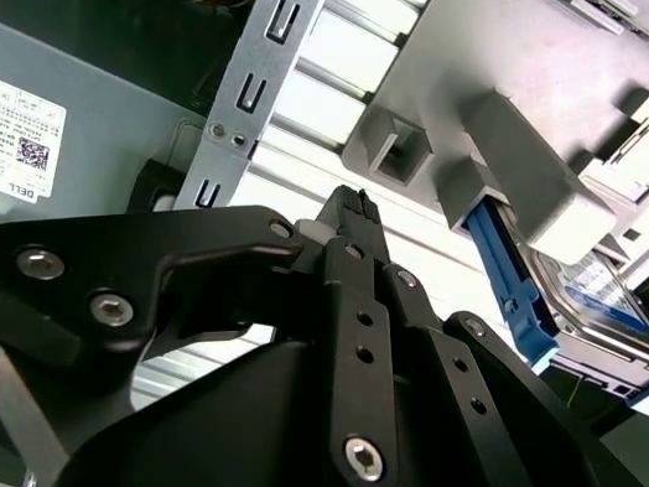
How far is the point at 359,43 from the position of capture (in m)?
0.30

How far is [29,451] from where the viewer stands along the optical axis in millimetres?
67

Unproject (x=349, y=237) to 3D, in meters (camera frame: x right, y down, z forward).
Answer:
(0.007, -0.002, 0.134)

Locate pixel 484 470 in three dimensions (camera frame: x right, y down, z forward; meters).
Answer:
(0.023, 0.032, 0.069)

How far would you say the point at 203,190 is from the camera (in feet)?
0.53

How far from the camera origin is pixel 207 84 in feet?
0.60

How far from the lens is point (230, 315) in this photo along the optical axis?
0.11m

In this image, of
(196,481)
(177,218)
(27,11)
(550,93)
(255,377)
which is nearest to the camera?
(196,481)

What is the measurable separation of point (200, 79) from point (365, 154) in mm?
169

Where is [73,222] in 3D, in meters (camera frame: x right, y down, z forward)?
(-0.043, -0.004, 0.084)

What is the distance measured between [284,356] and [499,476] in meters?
0.04

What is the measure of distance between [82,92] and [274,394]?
12.9 centimetres

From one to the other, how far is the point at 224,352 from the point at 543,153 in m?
0.32

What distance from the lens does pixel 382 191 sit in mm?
356

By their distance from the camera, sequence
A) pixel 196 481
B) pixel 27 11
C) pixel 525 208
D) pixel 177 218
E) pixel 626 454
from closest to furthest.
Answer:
pixel 196 481 → pixel 177 218 → pixel 27 11 → pixel 525 208 → pixel 626 454

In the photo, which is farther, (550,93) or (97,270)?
(550,93)

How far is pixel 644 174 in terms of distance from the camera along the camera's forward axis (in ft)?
1.07

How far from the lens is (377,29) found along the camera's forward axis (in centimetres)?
29.5

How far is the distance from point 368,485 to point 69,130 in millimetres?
155

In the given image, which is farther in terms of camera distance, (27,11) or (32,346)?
(27,11)

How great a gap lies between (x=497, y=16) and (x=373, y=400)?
278 millimetres

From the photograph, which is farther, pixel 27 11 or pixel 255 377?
pixel 27 11

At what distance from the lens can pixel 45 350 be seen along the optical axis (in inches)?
2.65
